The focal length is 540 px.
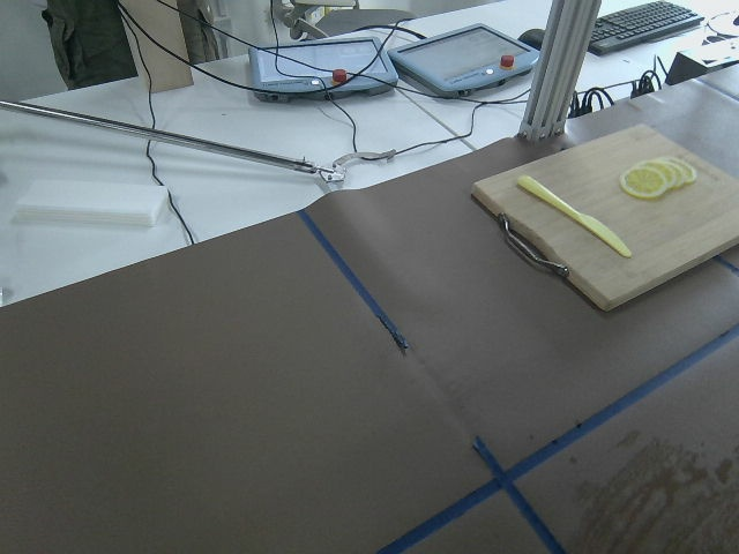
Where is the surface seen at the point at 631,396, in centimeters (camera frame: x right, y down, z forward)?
(24.4, 10.9, 50.3)

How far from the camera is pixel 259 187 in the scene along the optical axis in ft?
2.914

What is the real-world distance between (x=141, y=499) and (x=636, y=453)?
41.4 cm

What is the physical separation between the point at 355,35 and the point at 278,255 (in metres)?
0.836

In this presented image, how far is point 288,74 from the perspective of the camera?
3.604 ft

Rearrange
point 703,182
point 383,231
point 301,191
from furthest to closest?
point 301,191 > point 703,182 > point 383,231

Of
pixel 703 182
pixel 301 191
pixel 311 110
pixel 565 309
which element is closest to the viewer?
pixel 565 309

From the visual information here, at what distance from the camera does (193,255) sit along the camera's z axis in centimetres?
61.7

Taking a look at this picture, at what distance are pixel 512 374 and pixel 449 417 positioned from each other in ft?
0.262

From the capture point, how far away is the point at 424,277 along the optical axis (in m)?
0.603

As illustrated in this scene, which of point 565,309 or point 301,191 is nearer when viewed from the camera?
point 565,309

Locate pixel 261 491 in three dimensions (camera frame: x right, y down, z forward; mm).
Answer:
(-87, 170, 431)

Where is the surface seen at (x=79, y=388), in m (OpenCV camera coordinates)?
(-0.266, 0.099, 0.491)

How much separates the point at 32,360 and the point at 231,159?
523 millimetres

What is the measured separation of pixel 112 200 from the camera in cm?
82.5

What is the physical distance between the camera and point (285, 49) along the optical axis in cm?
117.7

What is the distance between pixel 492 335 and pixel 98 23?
4.331 feet

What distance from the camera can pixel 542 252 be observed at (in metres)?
0.629

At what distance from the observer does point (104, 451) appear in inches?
17.70

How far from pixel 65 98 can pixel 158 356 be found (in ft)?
2.671

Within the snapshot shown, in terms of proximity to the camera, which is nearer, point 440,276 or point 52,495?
point 52,495

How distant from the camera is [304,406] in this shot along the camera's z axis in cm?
48.6
